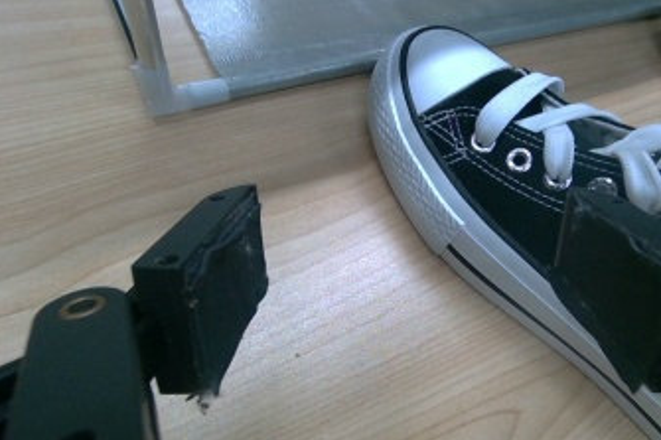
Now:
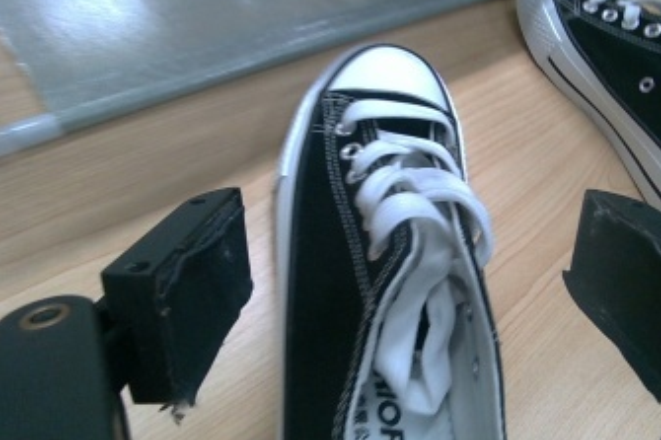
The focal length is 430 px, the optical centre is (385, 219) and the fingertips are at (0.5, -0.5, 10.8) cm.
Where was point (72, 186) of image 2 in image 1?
[233, 148]
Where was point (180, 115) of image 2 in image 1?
[331, 95]
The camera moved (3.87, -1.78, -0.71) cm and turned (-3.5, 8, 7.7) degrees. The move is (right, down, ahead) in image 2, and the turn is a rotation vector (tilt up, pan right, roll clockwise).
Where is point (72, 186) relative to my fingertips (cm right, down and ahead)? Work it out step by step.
In image 1: (233, 148)
Lens distortion: small
Without the rotation = (233, 148) rotated by (3.5, -8, -7.7) degrees = (149, 142)
Shift in x = 149 - 72 = 77 px
Pixels from centre = 149 - 385 = -236 px
Depth = (focal length * move right - pixels from centre * move ahead) / shift = (430 * 3.87 - (-236) * (-0.71)) / 77 = (1664.1 - 167.56) / 77 = 1496.54 / 77 = 19.4 cm
Right of the camera: about -14.3 cm
Down from the camera: about -1.5 cm
From the fingertips = (right, down, depth) - fingertips = (-14.3, -1.5, 19.4) - (0.5, -0.5, 10.8) = (-14.8, -1.0, 8.6) cm
Between the fingers? no
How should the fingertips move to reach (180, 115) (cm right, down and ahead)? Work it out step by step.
In image 1: (331, 95)
Lens distortion: small
Without the rotation = (331, 95) rotated by (3.5, -8, -7.7) degrees = (248, 75)
Shift in x = 248 - 180 = 68 px
Pixels from centre = 248 - 385 = -137 px
Depth = (focal length * move right - pixels from centre * move ahead) / shift = (430 * 3.87 - (-137) * (-0.71)) / 68 = (1664.1 - 97.27) / 68 = 1566.83 / 68 = 23.0 cm
Right of the camera = (x - centre x) * depth / focal length = (180 - 385) * 23.0 / 430 = -11.0 cm
Down from the camera = (y - centre y) * depth / focal length = (115 - 219) * 23.0 / 430 = -5.6 cm
From the fingertips = (right, down, depth) - fingertips = (-11.0, -5.6, 23.0) - (0.5, -0.5, 10.8) = (-11.5, -5.1, 12.2) cm
Between the fingers? no
